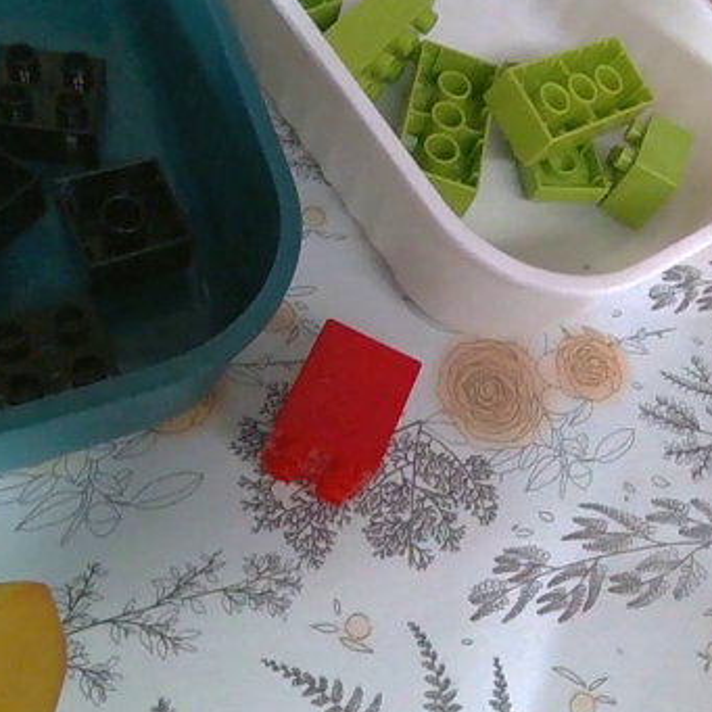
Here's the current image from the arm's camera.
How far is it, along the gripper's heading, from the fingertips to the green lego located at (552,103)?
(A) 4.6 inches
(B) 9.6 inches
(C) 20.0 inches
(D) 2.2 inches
B
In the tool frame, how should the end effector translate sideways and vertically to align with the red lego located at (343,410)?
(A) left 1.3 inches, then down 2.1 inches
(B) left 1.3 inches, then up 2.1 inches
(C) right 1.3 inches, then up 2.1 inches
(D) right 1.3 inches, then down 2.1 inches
A
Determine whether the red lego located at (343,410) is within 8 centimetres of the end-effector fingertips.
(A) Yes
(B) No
B
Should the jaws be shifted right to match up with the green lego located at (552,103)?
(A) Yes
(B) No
A
